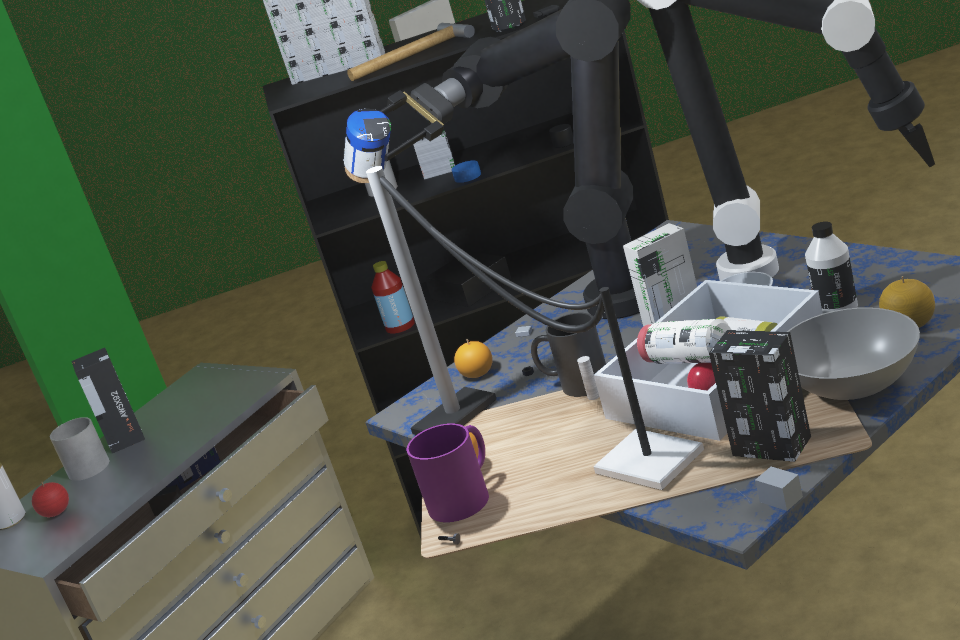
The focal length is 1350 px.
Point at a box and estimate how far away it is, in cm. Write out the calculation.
Position in the image: (660, 271)
Endpoints: (652, 231), (671, 308)
Size in the image = √((671 - 652)² + (308 - 231)²) = 79 px
True size ≈ 12.7 cm
Distance = focal length · true size / size in the image = 1350 · 12.7 / 79 = 217.0 cm
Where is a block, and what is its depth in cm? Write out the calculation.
Position in the image: (779, 488)
Endpoints: (755, 481), (802, 495)
Size in the image = √((802 - 755)² + (495 - 481)²) = 49 px
True size ≈ 6.0 cm
Distance = focal length · true size / size in the image = 1350 · 6.0 / 49 = 165.3 cm
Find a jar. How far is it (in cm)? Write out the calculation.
Position in the image: (680, 340)
Endpoints: (683, 321), (684, 362)
Size in the image = √((684 - 683)² + (362 - 321)²) = 41 px
True size ≈ 5.8 cm
Distance = focal length · true size / size in the image = 1350 · 5.8 / 41 = 191.0 cm
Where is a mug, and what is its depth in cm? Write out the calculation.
Position in the image: (449, 473)
Endpoints: (438, 425), (469, 516)
Size in the image = √((469 - 438)² + (516 - 425)²) = 96 px
True size ≈ 13.6 cm
Distance = focal length · true size / size in the image = 1350 · 13.6 / 96 = 191.2 cm
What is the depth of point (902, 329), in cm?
188.6
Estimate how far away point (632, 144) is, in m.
3.05
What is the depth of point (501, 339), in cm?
233.0
